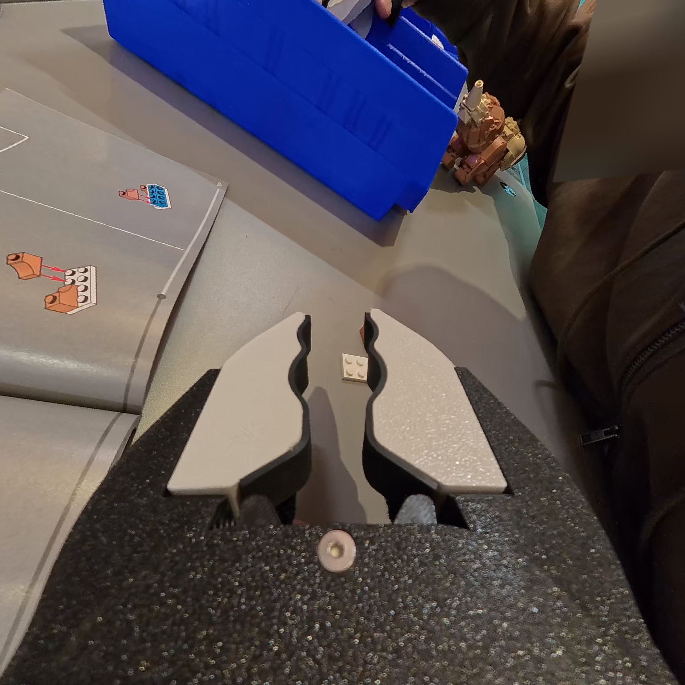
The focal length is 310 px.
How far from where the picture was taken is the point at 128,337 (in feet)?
0.39

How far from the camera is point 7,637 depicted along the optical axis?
79mm

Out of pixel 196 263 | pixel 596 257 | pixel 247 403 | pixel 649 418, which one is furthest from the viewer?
pixel 596 257

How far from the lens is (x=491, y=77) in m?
0.41

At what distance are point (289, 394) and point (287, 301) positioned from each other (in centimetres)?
12.4

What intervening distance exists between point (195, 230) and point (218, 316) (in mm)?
56

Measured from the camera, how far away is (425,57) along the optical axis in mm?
345

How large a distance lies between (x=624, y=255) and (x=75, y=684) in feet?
1.19

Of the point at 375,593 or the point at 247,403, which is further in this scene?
the point at 247,403

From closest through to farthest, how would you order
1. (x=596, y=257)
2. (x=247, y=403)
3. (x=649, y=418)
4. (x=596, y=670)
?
(x=596, y=670) < (x=247, y=403) < (x=649, y=418) < (x=596, y=257)

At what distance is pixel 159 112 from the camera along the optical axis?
23.3 centimetres

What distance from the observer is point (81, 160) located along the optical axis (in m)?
0.18

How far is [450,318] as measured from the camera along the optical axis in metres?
0.27

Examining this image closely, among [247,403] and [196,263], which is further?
[196,263]

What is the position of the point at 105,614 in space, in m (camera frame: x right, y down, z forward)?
(-0.033, 0.037, 0.043)

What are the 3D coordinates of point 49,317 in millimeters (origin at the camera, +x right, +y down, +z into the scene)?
(-106, -9, 111)

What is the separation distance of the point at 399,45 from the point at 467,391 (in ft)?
1.42

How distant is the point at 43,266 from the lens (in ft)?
0.39

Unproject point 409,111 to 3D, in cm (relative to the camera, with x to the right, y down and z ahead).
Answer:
(4.6, -16.0, 21.4)

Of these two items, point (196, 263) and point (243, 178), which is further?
point (243, 178)

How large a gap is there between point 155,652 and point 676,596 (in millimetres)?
284

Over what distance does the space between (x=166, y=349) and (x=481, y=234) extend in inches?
15.02

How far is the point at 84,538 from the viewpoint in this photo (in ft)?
0.18
